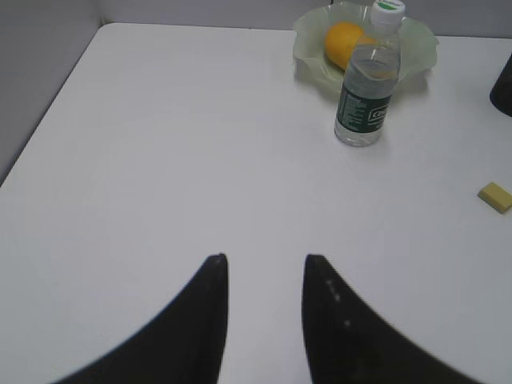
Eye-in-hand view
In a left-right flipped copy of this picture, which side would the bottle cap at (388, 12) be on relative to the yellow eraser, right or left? right
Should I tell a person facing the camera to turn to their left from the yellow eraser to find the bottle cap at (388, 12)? no
